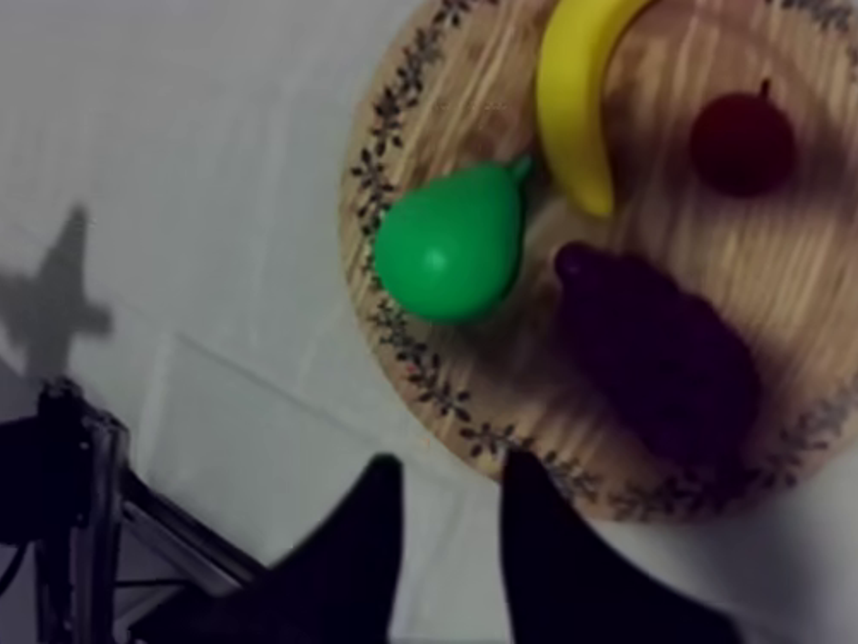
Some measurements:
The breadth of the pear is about 0.067 m.
